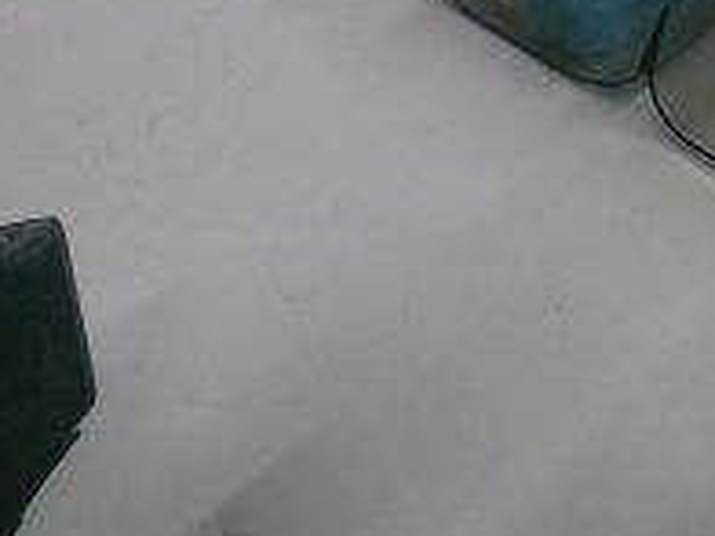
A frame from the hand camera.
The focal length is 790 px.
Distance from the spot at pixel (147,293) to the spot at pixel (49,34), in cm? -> 7.4 centimetres
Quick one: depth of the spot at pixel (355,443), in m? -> 0.121 metres
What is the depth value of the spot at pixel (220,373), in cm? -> 12.8 centimetres
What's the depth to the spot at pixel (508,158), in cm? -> 15.8 centimetres
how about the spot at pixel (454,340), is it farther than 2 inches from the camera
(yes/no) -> Yes
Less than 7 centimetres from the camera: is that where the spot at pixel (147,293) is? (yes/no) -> No
